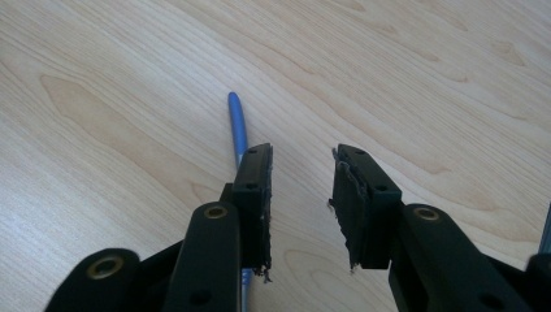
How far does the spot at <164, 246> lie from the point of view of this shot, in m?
0.172m
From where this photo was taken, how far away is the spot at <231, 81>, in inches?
8.5in
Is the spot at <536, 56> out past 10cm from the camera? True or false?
true
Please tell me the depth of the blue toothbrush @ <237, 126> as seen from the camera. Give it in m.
0.200m
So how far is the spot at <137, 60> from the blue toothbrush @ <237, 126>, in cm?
8.9cm
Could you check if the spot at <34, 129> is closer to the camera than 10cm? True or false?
false
